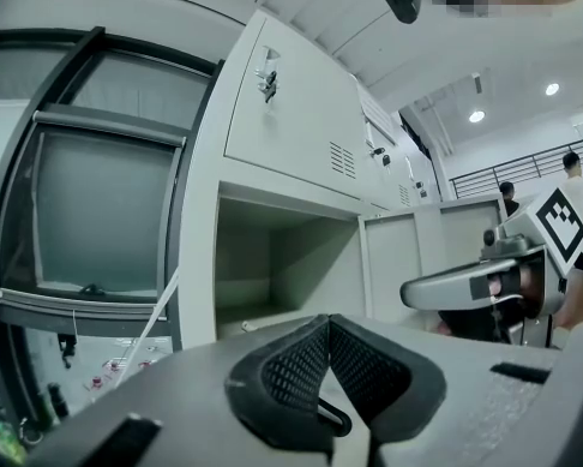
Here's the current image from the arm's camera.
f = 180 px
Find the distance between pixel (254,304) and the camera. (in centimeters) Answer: 59.0 cm.
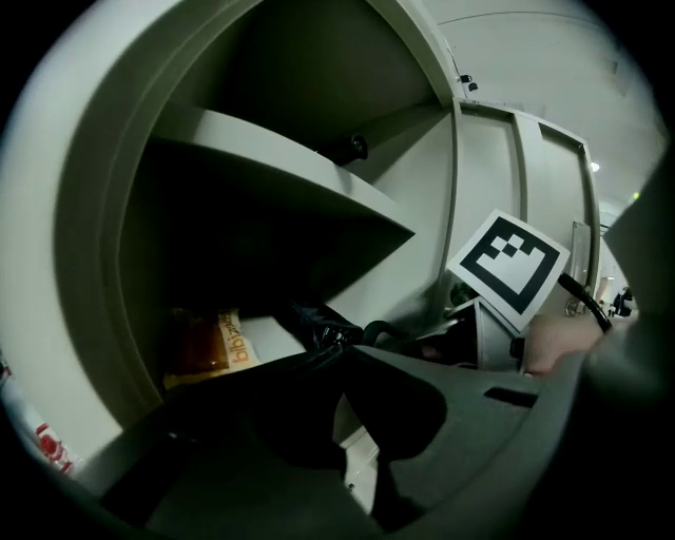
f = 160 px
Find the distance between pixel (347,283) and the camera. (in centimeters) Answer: 31.6 cm.
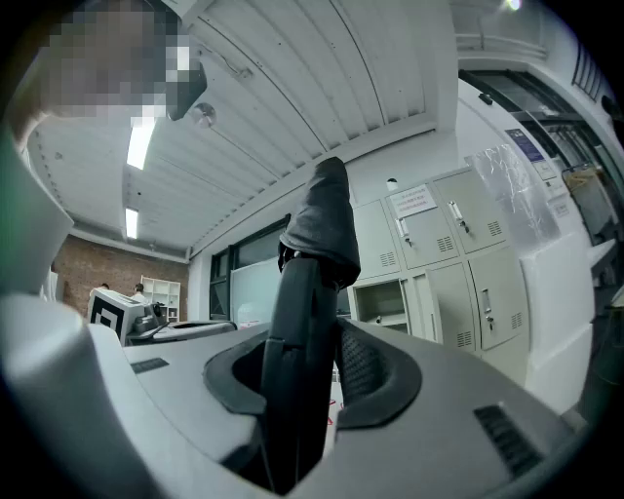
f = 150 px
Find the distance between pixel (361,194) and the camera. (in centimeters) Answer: 137.2 cm.
